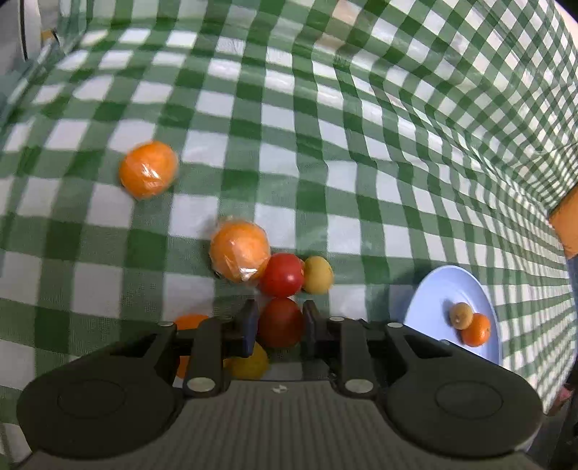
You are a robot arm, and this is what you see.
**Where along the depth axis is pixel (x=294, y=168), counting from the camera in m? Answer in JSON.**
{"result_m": 0.217}

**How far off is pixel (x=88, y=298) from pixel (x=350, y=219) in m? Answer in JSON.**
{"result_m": 0.206}

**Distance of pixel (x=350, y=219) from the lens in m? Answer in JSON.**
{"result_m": 0.224}

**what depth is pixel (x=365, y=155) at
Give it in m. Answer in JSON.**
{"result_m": 0.262}

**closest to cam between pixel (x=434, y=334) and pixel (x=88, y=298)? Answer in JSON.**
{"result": "pixel (x=88, y=298)"}

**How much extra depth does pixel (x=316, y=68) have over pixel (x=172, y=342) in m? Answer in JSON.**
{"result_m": 0.204}

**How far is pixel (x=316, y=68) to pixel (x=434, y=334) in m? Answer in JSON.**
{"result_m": 0.331}

